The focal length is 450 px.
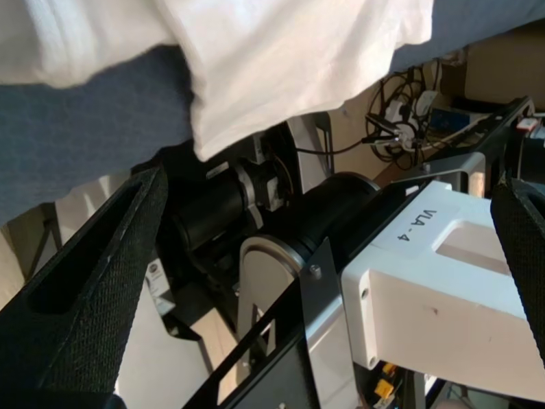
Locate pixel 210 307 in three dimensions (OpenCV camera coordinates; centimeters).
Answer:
(-10.9, 18.2, 80.1)

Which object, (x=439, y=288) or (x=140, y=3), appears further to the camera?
(x=439, y=288)

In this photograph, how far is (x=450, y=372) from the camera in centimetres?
40.7

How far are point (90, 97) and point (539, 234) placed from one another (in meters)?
0.145

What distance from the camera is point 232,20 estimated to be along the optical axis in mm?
144

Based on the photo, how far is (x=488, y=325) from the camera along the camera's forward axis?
350 mm

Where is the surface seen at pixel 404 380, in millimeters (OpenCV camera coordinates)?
(150, 200, 498)

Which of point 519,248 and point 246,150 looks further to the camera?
point 246,150

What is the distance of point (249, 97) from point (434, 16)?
7.94 inches

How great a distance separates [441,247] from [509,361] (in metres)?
0.122

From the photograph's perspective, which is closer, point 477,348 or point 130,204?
point 130,204

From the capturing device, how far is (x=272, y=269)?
0.510 m

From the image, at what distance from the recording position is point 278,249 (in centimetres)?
49.1

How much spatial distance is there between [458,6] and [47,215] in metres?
0.477

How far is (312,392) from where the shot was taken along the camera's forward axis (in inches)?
14.96

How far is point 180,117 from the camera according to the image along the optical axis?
0.661 ft

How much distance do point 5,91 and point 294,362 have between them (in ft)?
0.938

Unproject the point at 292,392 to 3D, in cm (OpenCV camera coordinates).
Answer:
(1.6, 15.1, 35.8)

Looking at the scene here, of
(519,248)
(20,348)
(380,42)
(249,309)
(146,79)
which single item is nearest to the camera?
(20,348)

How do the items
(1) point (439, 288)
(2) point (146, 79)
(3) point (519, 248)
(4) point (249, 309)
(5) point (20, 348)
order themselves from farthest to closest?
1. (4) point (249, 309)
2. (1) point (439, 288)
3. (2) point (146, 79)
4. (3) point (519, 248)
5. (5) point (20, 348)

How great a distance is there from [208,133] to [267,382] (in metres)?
0.202

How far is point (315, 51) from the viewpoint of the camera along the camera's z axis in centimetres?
24.1

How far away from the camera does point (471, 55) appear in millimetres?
1515
